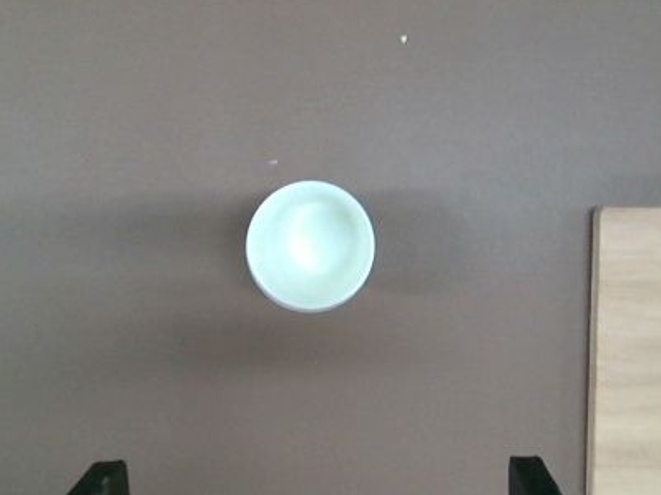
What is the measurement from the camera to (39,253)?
1.569 feet

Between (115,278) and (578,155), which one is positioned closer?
(578,155)

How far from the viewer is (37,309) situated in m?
0.48

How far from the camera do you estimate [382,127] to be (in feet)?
1.48

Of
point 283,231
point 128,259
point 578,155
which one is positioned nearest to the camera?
point 283,231

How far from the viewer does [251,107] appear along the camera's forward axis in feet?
1.50

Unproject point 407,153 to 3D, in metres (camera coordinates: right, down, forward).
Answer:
(0.055, -0.066, 0.452)

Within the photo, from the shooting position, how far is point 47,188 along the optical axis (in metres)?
0.47

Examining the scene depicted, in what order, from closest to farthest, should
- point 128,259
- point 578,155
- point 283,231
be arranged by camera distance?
1. point 283,231
2. point 578,155
3. point 128,259

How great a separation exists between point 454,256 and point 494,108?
0.11 meters

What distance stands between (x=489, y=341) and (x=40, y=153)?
0.35 metres

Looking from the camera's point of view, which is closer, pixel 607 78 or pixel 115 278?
pixel 607 78

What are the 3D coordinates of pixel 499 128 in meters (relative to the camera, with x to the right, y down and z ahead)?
(0.119, -0.084, 0.446)

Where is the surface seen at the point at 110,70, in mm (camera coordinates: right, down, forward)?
(-158, -127, 465)

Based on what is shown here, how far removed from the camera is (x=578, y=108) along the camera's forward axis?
1.444 ft

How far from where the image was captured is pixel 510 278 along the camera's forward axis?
0.45 metres

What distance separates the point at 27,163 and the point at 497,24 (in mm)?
352

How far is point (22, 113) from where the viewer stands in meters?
0.47

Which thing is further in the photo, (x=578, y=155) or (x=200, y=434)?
(x=200, y=434)

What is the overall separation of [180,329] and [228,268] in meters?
0.06

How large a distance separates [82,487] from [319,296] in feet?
0.89

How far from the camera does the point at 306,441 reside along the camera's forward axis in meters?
0.47

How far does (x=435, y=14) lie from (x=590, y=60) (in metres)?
0.11
